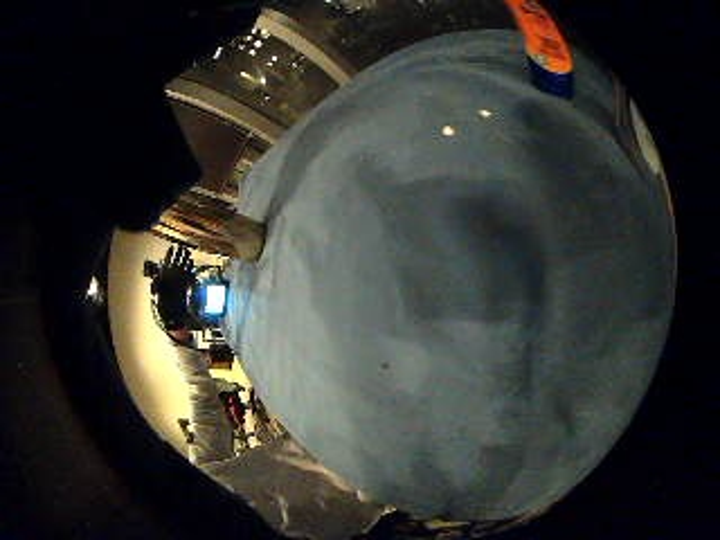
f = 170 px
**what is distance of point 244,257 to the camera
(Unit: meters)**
0.315 meters.

